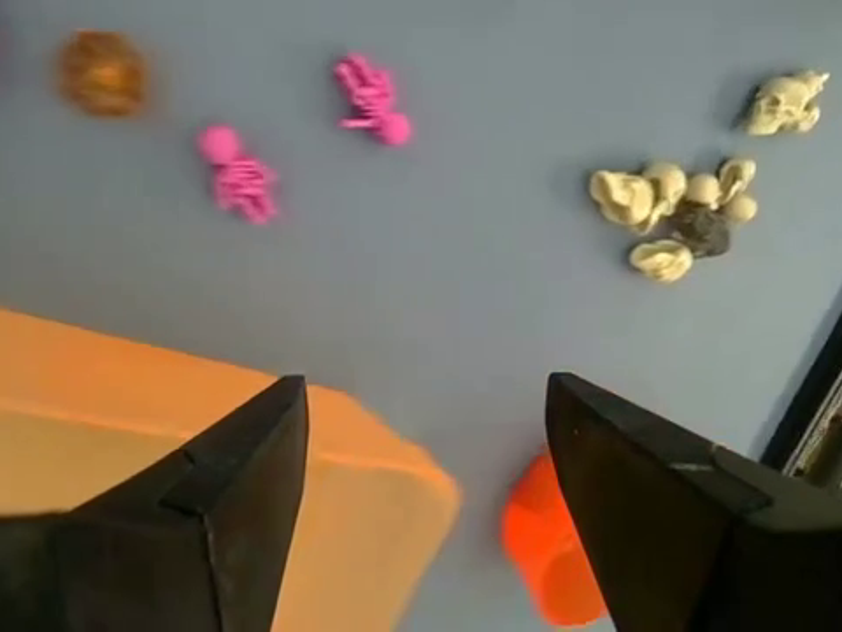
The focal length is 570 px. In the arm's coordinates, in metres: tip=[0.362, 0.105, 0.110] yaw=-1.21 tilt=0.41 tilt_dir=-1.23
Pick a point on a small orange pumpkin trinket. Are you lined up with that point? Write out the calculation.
Small orange pumpkin trinket: pixel (100, 58)
Where the gripper would land: (276, 260)
Gap right in the picture: about -0.049 m
Gap up in the picture: about 0.066 m
Picture right, in the arm's axes = (cos(yaw), sin(yaw)) = (cos(-1.21), sin(-1.21)) = (0.353, -0.936)
Picture up, in the arm's axes = (-sin(yaw), cos(yaw)) = (0.936, 0.353)
Move = gap right * picture right + gap up * picture up = -0.049 * (0.353, -0.936) + 0.066 * (0.936, 0.353) = (0.044, 0.069) m
New position = tip + move = (0.362, 0.105) + (0.044, 0.069) = (0.406, 0.174) m
Length of the move = sqrt(0.044^2 + 0.069^2) = 0.082 m
Lined up (within 0.02 m)? 0.082 >= 0.02, so no
